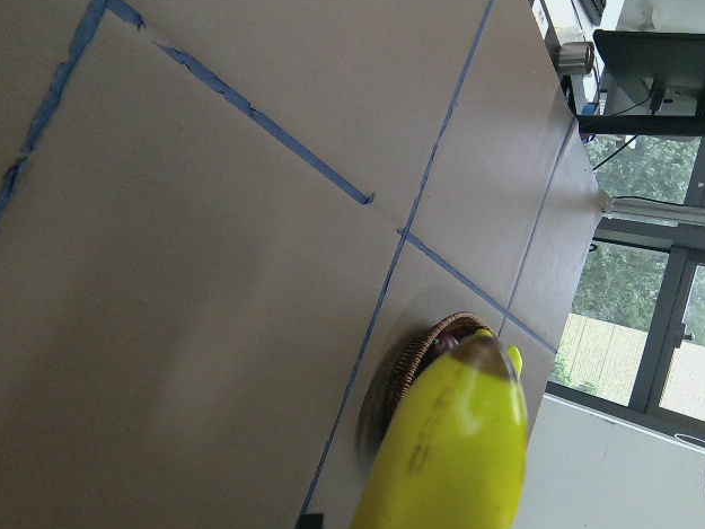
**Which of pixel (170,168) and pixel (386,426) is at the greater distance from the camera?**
pixel (386,426)

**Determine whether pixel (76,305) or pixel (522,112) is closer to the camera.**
pixel (76,305)

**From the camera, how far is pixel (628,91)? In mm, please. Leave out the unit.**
1094

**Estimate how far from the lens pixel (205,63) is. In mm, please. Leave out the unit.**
373

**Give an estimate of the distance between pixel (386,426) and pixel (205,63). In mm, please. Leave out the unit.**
475

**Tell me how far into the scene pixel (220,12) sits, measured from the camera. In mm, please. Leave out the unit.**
374

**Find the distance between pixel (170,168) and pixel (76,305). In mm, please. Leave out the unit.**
110

